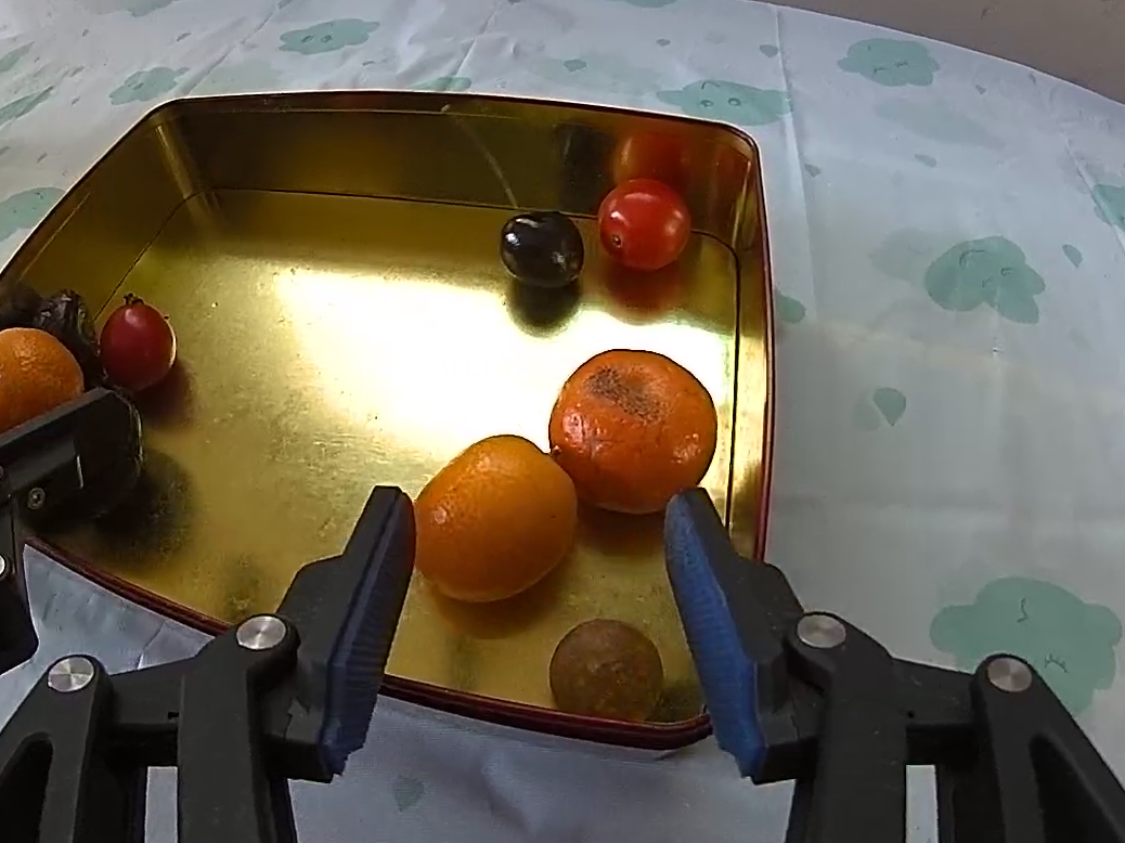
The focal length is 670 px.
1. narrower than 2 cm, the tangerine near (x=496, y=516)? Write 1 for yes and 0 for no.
0
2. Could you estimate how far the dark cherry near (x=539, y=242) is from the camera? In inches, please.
approx. 8.3 in
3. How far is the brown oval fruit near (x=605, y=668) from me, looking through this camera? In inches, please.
approx. 4.9 in
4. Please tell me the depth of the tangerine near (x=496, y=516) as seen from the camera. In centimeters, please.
approx. 13.9 cm
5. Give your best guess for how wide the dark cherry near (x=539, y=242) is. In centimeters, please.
approx. 2.7 cm
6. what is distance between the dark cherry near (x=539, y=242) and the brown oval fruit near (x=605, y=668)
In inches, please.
approx. 5.2 in
